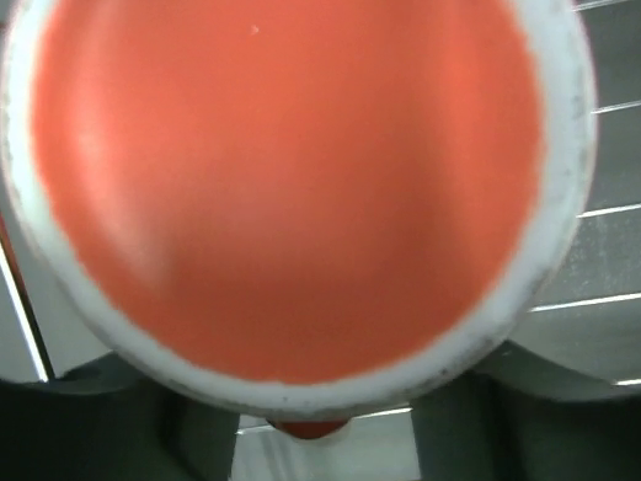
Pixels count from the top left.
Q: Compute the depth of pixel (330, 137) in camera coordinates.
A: 6.8 cm
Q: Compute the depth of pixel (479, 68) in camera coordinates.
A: 6.5 cm
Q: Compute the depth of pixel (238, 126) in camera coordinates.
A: 6.9 cm
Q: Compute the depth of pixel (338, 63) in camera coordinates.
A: 6.6 cm
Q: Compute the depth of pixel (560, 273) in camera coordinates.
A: 17.5 cm
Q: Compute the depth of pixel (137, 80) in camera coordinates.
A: 7.0 cm
